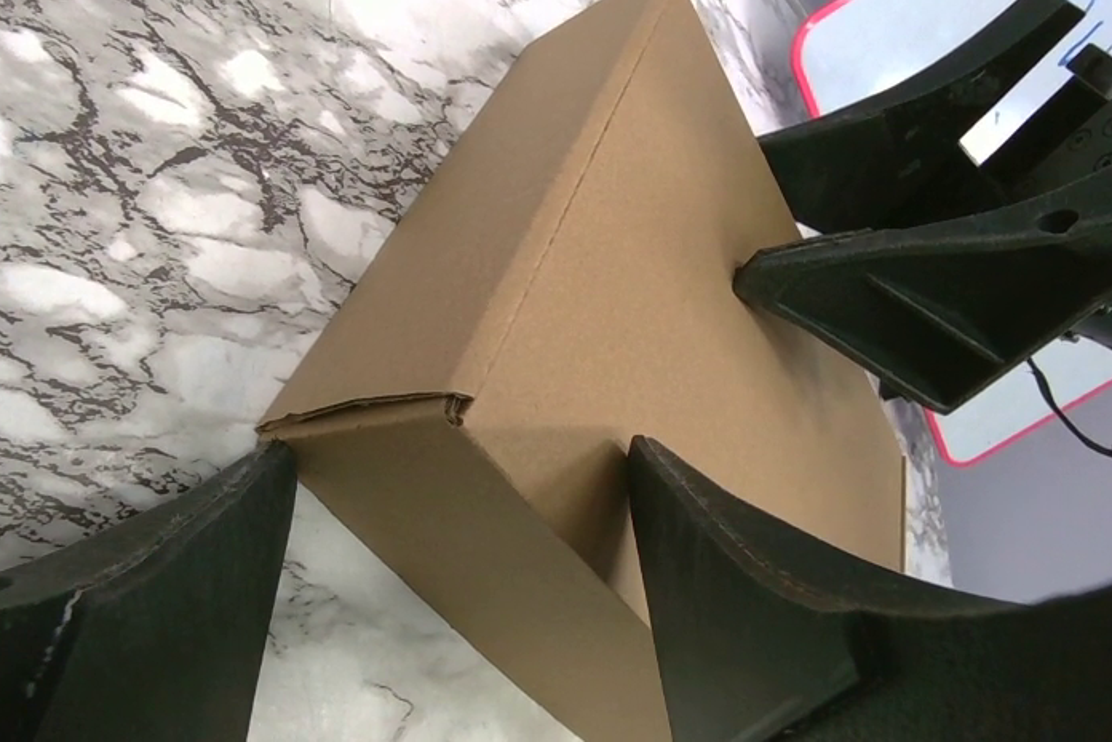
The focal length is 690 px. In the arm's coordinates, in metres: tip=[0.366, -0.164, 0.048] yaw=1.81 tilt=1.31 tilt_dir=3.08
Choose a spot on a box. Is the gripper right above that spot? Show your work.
Box: pixel (540, 333)
Where the gripper would land: (460, 453)
Gap right in the picture ~ -0.007 m, ignoring height (the point only appears right of the landing spot because of the viewpoint)
Gap up in the picture ~ 0.019 m
Picture right, in the arm's axes = (cos(yaw), sin(yaw)) = (cos(1.81), sin(1.81)) = (-0.237, 0.972)
Picture up, in the arm's axes = (-sin(yaw), cos(yaw)) = (-0.972, -0.237)
Move = gap right * picture right + gap up * picture up = -0.007 * (-0.237, 0.972) + 0.019 * (-0.972, -0.237) = (-0.017, -0.011) m
New position = tip + move = (0.366, -0.164) + (-0.017, -0.011) = (0.349, -0.175) m
Length of the move = sqrt((-0.017)**2 + (-0.011)**2) = 0.02025 m
Lined up (within 0.02 m)? 0.02025 >= 0.02, so no
